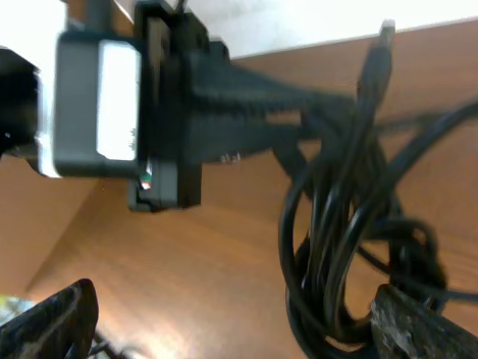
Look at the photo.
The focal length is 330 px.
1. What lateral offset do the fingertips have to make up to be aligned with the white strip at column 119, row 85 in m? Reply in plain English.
From here, 0.037 m left.
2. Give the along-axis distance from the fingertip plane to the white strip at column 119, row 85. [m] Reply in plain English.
0.034 m or so.
